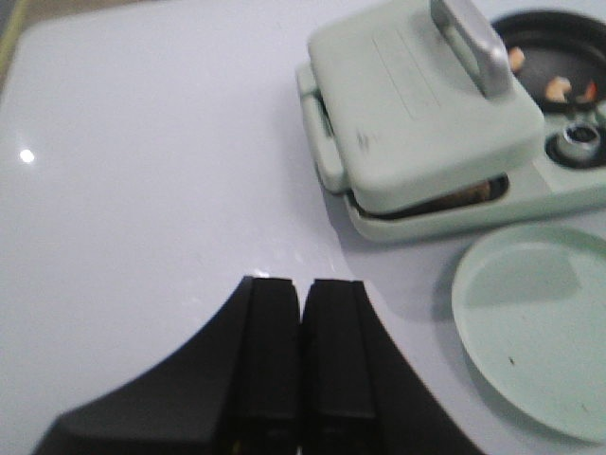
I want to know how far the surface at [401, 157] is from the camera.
Close to 38.9 centimetres.

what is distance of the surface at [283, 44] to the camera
About 71.6 centimetres.

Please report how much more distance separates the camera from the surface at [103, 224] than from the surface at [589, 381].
That's about 15.7 centimetres.

